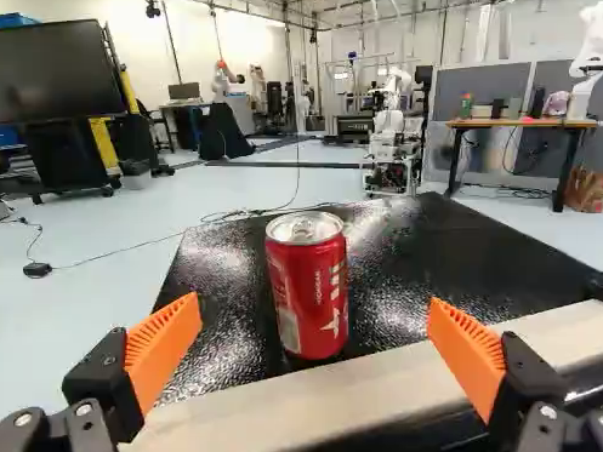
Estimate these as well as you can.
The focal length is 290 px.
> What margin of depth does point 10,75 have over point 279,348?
About 2.72 m.
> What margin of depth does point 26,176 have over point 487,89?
About 1.51 m.
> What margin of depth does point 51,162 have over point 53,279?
About 1.61 m.
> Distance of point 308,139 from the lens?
Its depth is about 7.12 m.
